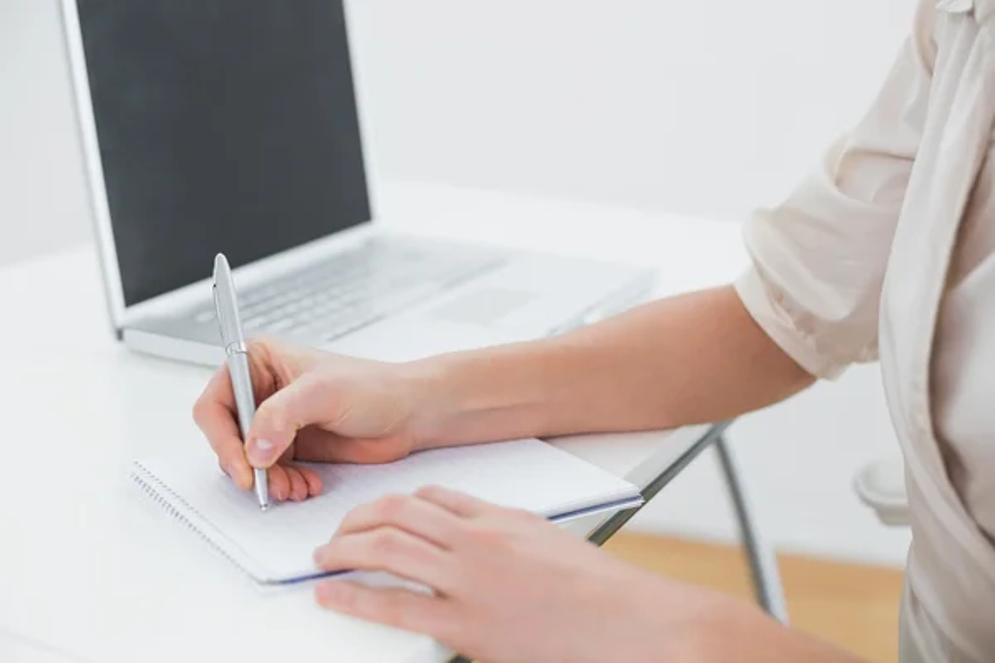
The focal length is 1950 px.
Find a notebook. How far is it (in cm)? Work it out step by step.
Position in the image: (360, 484)
Opposite edges: (146, 494), (629, 484)
Span in pixels = sqrt((629 - 146)^2 + (494 - 484)^2) = 483 px
Physical span ≈ 21.1 cm
Distance from the camera = focal length * physical span / span in pixels = 1950 * 21.1 / 483 = 85.2 cm
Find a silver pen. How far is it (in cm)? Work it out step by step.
Position in the image: (237, 357)
Opposite edges: (218, 254), (264, 509)
Span in pixels = sqrt((264 - 218)^2 + (509 - 254)^2) = 259 px
Physical span ≈ 11.6 cm
Distance from the camera = focal length * physical span / span in pixels = 1950 * 11.6 / 259 = 87.3 cm
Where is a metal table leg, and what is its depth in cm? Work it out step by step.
Position in the image: (753, 537)
Opposite edges: (718, 436), (781, 622)
Span in pixels = sqrt((781 - 718)^2 + (622 - 436)^2) = 196 px
Physical span ≈ 12.4 cm
Distance from the camera = focal length * physical span / span in pixels = 1950 * 12.4 / 196 = 123.4 cm
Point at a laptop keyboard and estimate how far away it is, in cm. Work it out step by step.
Position in the image: (354, 289)
Opposite edges: (198, 322), (499, 259)
Span in pixels = sqrt((499 - 198)^2 + (322 - 259)^2) = 308 px
Physical span ≈ 18.1 cm
Distance from the camera = focal length * physical span / span in pixels = 1950 * 18.1 / 308 = 114.6 cm
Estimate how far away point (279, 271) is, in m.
1.172
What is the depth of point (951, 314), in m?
0.856
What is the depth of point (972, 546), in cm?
83.6
